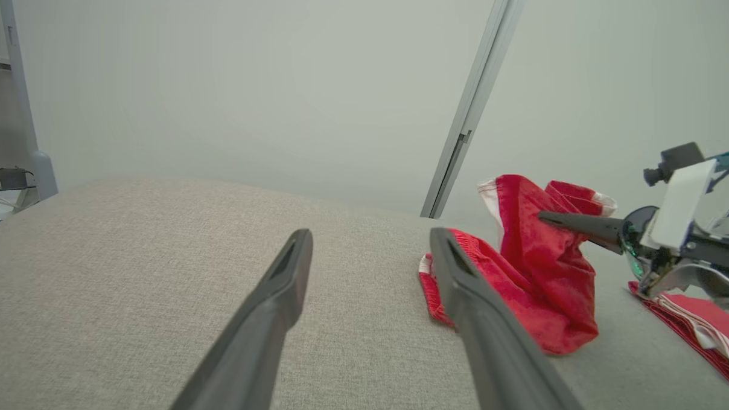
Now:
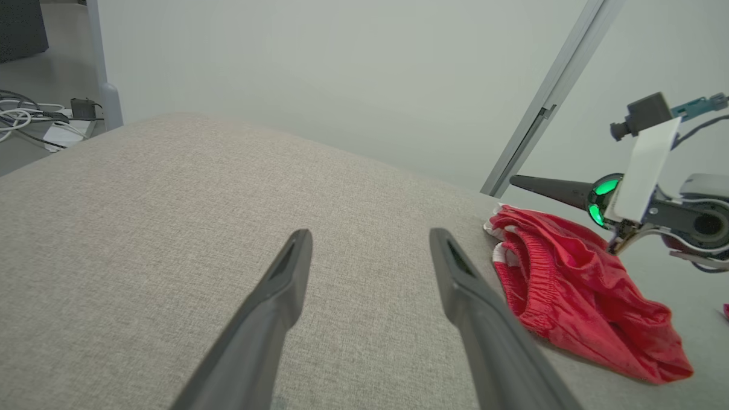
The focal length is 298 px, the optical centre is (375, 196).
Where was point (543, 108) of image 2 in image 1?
[461, 134]
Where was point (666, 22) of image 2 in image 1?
[549, 51]
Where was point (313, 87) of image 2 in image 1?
[251, 136]
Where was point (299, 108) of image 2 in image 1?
[239, 157]
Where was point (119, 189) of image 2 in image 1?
[55, 256]
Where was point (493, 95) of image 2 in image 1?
[418, 127]
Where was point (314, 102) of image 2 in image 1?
[254, 149]
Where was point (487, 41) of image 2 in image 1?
[405, 82]
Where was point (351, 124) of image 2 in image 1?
[293, 166]
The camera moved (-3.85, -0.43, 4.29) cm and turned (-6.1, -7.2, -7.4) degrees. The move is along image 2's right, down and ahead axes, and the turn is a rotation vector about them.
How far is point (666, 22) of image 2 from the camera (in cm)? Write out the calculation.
Same point in image 1: (549, 51)
Lens distortion: too large to triangulate
Depth ≈ 55.2 cm
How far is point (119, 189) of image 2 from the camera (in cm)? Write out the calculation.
Same point in image 1: (55, 256)
Lens distortion: too large to triangulate
Depth ≈ 24.9 cm
